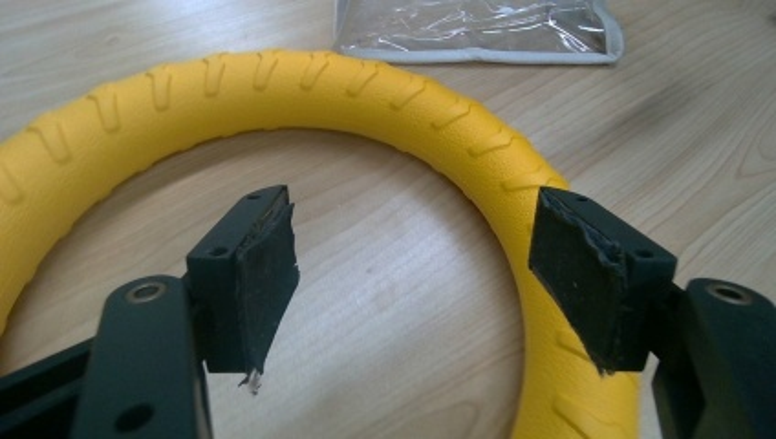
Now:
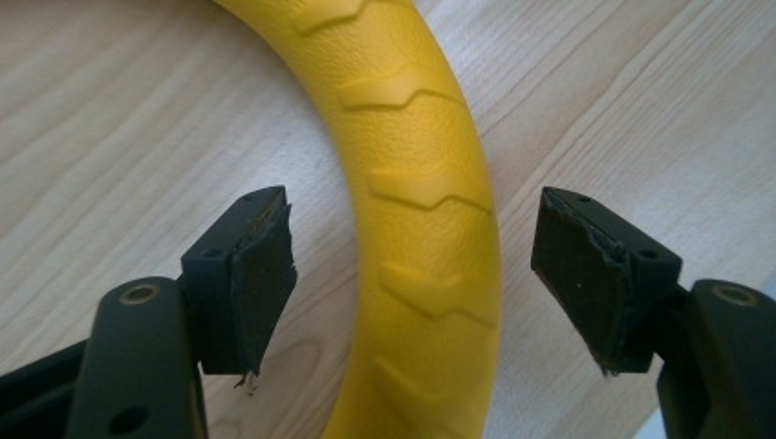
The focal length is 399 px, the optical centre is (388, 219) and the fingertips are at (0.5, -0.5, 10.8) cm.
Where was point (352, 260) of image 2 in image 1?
[512, 340]
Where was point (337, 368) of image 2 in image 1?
[491, 429]
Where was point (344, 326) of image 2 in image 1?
[499, 394]
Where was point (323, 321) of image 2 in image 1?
[480, 388]
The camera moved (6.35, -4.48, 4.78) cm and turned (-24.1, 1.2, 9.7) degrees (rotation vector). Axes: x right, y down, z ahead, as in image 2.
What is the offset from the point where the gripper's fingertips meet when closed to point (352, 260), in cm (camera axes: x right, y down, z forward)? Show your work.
In image 1: (512, 340)
Lens distortion: small
Without the rotation = (512, 340) rotated by (24.1, -1.2, -9.7) degrees = (504, 148)
Parallax in x = 504 - 352 = 152 px
Pixels from centre = 504 - 388 = 116 px
Depth = (focal length * move right - pixels from centre * move ahead) / parallax = (399 * 6.35 - 116 * 4.78) / 152 = (2533.65 - 554.48) / 152 = 1979.17 / 152 = 13.0 cm
Right of the camera = (x - centre x) * depth / focal length = (352 - 388) * 13.0 / 399 = -1.2 cm
Down from the camera = (y - centre y) * depth / focal length = (260 - 219) * 13.0 / 399 = 1.3 cm
From the fingertips = (right, down, depth) - fingertips = (-1.2, 1.3, 13.0) - (0.5, -0.5, 10.8) = (-1.7, 1.8, 2.2) cm
Between the fingers? no
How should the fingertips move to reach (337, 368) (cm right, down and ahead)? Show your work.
In image 1: (491, 429)
Lens distortion: small
Without the rotation = (491, 429) rotated by (24.1, -1.2, -9.7) degrees = (488, 228)
Parallax in x = 488 - 337 = 151 px
Pixels from centre = 488 - 388 = 100 px
Depth = (focal length * move right - pixels from centre * move ahead) / parallax = (399 * 6.35 - 100 * 4.78) / 151 = (2533.65 - 478) / 151 = 2055.65 / 151 = 13.6 cm
Right of the camera = (x - centre x) * depth / focal length = (337 - 388) * 13.6 / 399 = -1.7 cm
Down from the camera = (y - centre y) * depth / focal length = (368 - 219) * 13.6 / 399 = 5.1 cm
From the fingertips = (right, down, depth) - fingertips = (-1.7, 5.1, 13.6) - (0.5, -0.5, 10.8) = (-2.2, 5.6, 2.8) cm
Between the fingers? no
